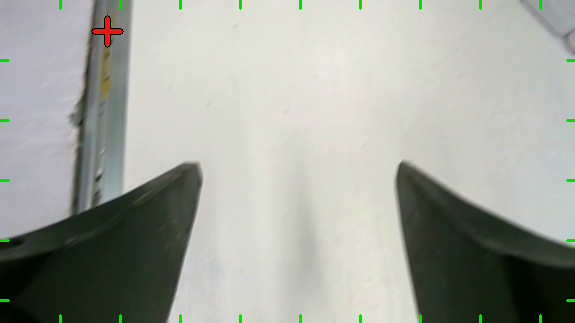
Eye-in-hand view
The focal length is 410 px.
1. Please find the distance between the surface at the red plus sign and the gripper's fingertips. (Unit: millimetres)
303 mm
